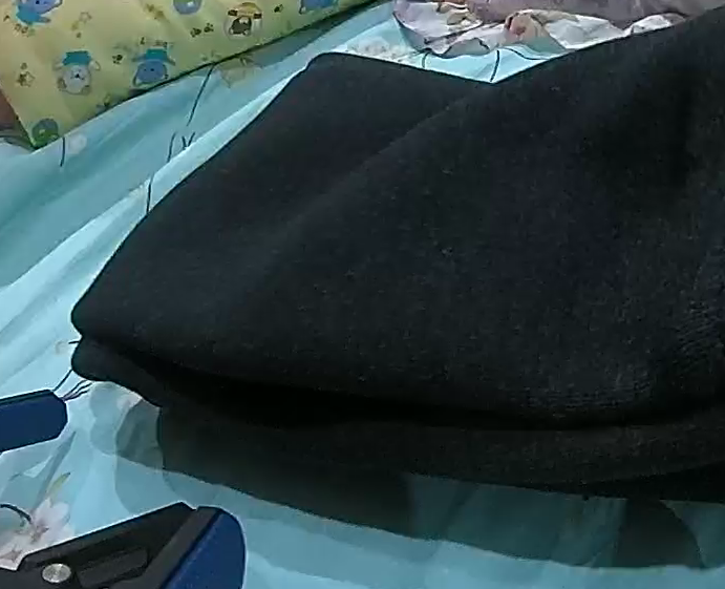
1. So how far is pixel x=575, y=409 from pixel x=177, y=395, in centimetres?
My estimate is 11.2 centimetres.
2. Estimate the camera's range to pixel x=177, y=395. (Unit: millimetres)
The depth is 179 millimetres.
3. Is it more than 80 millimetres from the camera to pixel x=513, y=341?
yes
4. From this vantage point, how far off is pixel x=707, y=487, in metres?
Looks like 0.125 metres.
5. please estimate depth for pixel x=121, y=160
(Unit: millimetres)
Looks like 450 millimetres.
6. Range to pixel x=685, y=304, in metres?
Looks like 0.109 metres.
